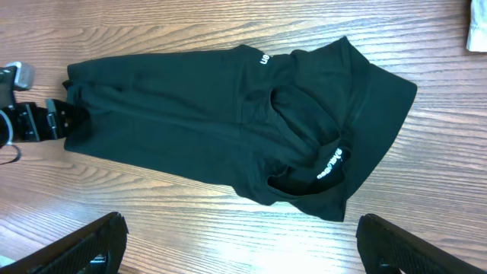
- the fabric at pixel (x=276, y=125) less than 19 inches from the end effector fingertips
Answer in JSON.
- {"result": true}
